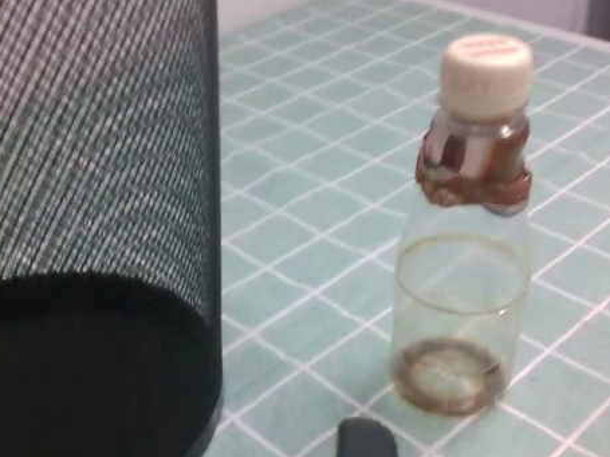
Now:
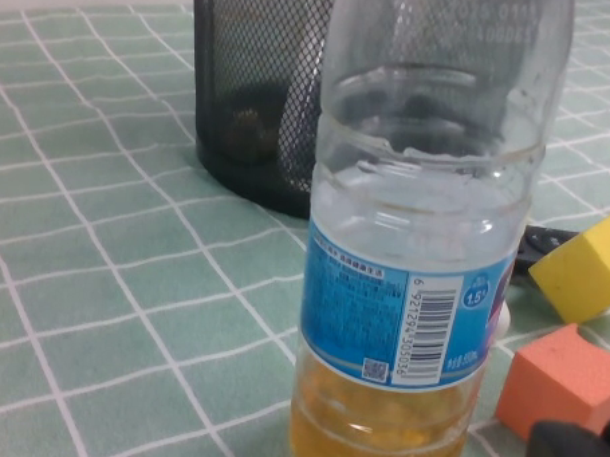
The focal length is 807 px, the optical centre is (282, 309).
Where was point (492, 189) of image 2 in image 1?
out of view
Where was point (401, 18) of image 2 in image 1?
out of view
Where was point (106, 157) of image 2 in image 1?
out of view
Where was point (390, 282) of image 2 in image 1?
out of view
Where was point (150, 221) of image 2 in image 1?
out of view
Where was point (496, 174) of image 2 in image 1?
out of view
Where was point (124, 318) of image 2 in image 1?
out of view
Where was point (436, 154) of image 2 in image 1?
out of view
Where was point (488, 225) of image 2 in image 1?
out of view
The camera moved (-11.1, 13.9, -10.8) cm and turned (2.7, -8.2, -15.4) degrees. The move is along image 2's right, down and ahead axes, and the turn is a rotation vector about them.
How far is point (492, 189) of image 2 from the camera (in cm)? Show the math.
In image 1: out of view, so can't triangulate
Depth by eye ~ 20.7 cm
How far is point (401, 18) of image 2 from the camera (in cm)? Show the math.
In image 1: out of view, so can't triangulate
Depth by eye ~ 19.2 cm
